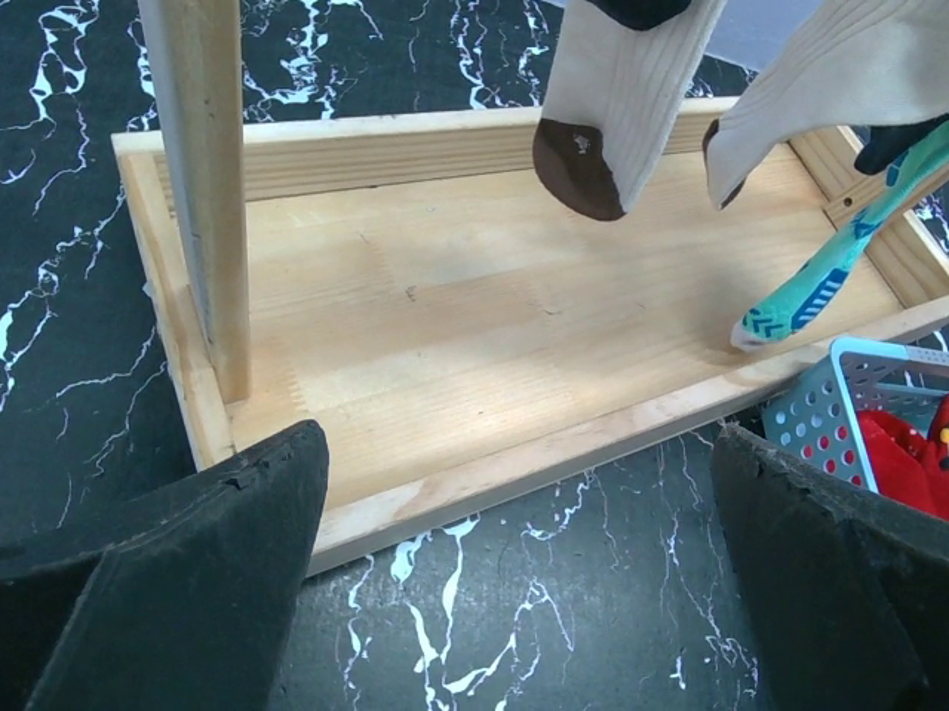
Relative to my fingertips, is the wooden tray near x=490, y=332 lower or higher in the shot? higher
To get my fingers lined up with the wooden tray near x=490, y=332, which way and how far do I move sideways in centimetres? 2.1 to the left
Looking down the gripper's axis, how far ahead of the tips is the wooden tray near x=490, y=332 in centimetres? 18.6
